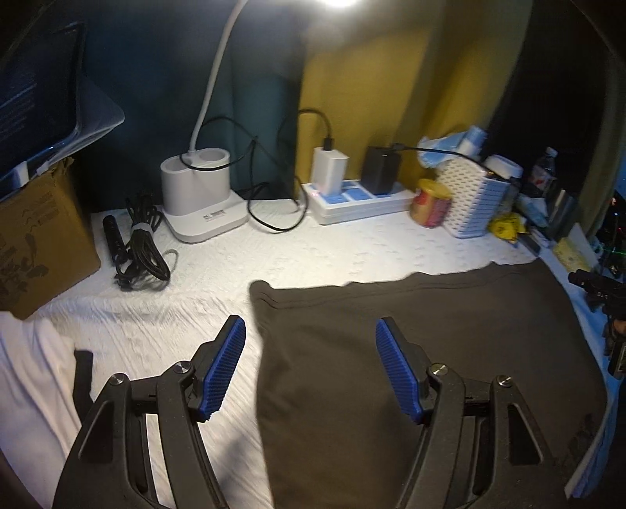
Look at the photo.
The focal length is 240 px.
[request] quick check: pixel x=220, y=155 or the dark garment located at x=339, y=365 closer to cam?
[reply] The dark garment located at x=339, y=365
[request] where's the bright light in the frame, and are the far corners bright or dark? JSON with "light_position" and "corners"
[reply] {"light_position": "top center", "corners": "dark"}
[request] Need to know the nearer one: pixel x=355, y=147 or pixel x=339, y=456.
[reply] Pixel x=339, y=456
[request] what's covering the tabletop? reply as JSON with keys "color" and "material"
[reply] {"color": "white", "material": "cloth"}
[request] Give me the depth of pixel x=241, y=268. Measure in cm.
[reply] 23.0 centimetres
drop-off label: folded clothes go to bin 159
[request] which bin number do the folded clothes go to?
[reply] Folded clothes go to bin 159.
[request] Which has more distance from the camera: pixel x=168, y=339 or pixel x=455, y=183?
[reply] Pixel x=455, y=183
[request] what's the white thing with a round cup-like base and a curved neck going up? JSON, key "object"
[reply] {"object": "desk lamp"}
